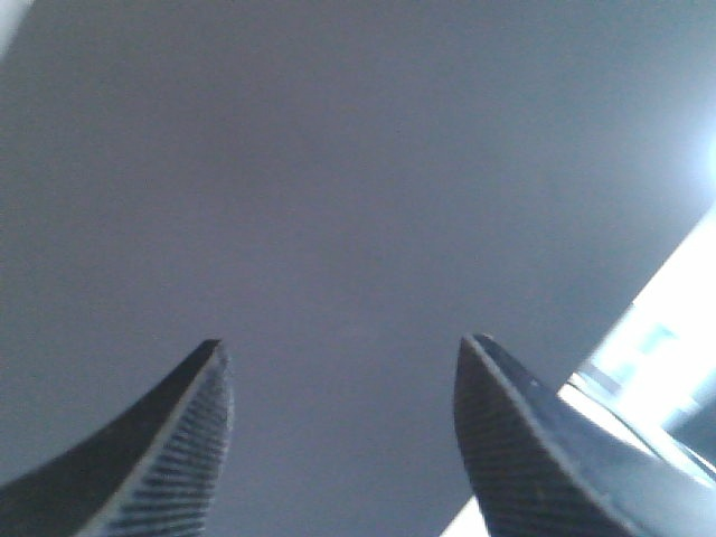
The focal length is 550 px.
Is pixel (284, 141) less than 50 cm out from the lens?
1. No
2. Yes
2.
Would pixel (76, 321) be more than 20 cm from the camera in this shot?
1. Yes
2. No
1.
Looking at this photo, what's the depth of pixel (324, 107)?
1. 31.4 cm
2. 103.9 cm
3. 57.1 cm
1.
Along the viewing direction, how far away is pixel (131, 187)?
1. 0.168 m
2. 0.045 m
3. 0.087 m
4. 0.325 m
4.
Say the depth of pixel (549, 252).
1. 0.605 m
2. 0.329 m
2.
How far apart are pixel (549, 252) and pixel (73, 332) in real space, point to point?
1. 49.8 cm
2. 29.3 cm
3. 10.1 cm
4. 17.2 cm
2.
